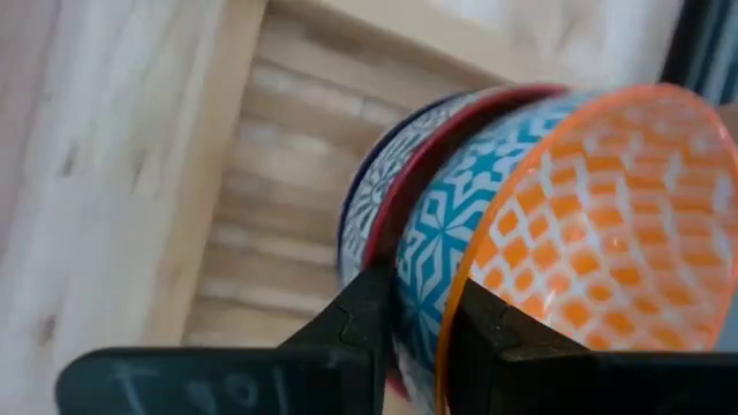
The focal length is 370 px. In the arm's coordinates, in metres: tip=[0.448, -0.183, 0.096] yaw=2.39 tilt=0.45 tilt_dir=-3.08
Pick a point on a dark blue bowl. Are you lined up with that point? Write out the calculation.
Dark blue bowl: pixel (353, 213)
Going straight down, the gripper lands at: (342, 240)
Gap right in the picture ≈ -0.015 m (as if seen from straight overhead; perspective puts the point's pixel right of the landing spot)
Gap up in the picture ≈ 0.017 m
Picture right, in the arm's axes = (cos(yaw), sin(yaw)) = (cos(2.39), sin(2.39)) = (-0.731, 0.683)
Picture up, in the arm's axes = (-sin(yaw), cos(yaw)) = (-0.683, -0.731)
Move = gap right · picture right + gap up · picture up = -0.015 · (-0.731, 0.683) + 0.017 · (-0.683, -0.731) = (-0.001, -0.023) m
Target = tip + move = (0.448, -0.183) + (-0.001, -0.023) = (0.447, -0.206) m
Length of the move = √((-0.001)² + (-0.023)²) = 0.023 m
Lined up (within 0.02 m)? 0.023 ≥ 0.02, so no
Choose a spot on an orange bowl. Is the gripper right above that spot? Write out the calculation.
Orange bowl: pixel (588, 231)
Going straight down, the gripper lands at: (342, 240)
Gap right in the picture ≈ 0.073 m
Gap up in the picture ≈ 0.010 m
Picture right, in the arm's axes = (cos(yaw), sin(yaw)) = (cos(2.39), sin(2.39)) = (-0.731, 0.683)
Picture up, in the arm's axes = (-sin(yaw), cos(yaw)) = (-0.683, -0.731)
Move = gap right · picture right + gap up · picture up = 0.073 · (-0.731, 0.683) + 0.010 · (-0.683, -0.731) = (-0.060, 0.043) m
Target = tip + move = (0.448, -0.183) + (-0.060, 0.043) = (0.388, -0.140) m
Length of the move = √((-0.060)² + 0.043²) = 0.074 m
Lined up (within 0.02 m)? 0.074 ≥ 0.02, so no
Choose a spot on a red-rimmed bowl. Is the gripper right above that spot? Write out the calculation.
Red-rimmed bowl: pixel (398, 182)
Going straight down, the gripper lands at: (342, 240)
Gap right in the picture ≈ -0.007 m (as if seen from straight overhead; perspective puts the point's pixel right of the landing spot)
Gap up in the picture ≈ 0.026 m
Picture right, in the arm's axes = (cos(yaw), sin(yaw)) = (cos(2.39), sin(2.39)) = (-0.731, 0.683)
Picture up, in the arm's axes = (-sin(yaw), cos(yaw)) = (-0.683, -0.731)
Move = gap right · picture right + gap up · picture up = -0.007 · (-0.731, 0.683) + 0.026 · (-0.683, -0.731) = (-0.013, -0.024) m
Target = tip + move = (0.448, -0.183) + (-0.013, -0.024) = (0.435, -0.207) m
Length of the move = √((-0.013)² + (-0.024)²) = 0.027 m
Lined up (within 0.02 m)? 0.027 ≥ 0.02, so no
